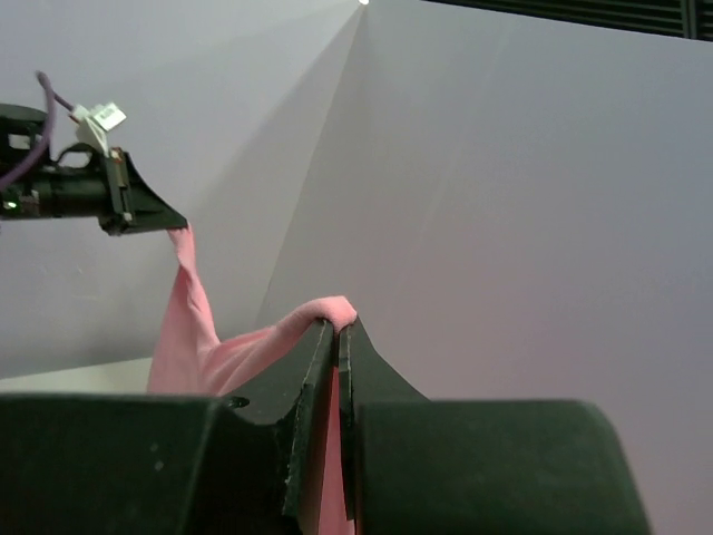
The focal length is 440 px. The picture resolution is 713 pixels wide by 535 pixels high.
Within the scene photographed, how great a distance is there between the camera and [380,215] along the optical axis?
1.033 m

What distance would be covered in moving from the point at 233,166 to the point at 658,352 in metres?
0.913

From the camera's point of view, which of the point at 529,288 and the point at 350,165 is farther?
the point at 350,165

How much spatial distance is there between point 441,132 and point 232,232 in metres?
0.556

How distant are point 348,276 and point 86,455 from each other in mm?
1066

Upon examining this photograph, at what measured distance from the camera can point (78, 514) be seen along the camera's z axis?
0.028 m

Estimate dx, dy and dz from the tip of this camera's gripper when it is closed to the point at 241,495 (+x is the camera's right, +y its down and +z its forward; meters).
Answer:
(-0.005, 0.005, -0.108)

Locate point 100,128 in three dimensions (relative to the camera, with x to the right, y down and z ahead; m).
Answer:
(-0.313, -0.178, 0.527)

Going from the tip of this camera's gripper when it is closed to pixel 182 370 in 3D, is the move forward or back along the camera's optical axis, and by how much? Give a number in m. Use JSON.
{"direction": "forward", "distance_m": 0.350}

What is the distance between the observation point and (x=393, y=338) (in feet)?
3.327

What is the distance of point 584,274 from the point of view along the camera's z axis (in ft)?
2.482

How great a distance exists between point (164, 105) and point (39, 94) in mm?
204

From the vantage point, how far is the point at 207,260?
108.1 cm

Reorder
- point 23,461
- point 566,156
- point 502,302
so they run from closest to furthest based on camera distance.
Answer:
point 23,461 < point 566,156 < point 502,302

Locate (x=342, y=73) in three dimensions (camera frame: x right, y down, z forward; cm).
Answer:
(-3.6, -51.1, 110.3)

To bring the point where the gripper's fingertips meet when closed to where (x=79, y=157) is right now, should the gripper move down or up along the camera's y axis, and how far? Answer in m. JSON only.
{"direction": "up", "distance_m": 0.166}

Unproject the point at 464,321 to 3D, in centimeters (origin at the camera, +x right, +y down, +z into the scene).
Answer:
(22.1, 9.8, 90.1)

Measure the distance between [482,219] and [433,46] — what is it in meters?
0.399

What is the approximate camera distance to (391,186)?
1.014 m

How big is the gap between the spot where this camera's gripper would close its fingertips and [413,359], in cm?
85.9

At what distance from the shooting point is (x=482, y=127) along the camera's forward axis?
0.873 metres

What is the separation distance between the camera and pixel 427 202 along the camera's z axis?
955mm

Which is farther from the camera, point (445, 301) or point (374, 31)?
point (374, 31)

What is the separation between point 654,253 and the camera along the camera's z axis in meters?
0.691

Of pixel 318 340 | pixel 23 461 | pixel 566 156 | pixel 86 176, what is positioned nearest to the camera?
pixel 23 461

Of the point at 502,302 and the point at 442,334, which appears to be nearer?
the point at 502,302

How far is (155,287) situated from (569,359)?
88.9 centimetres
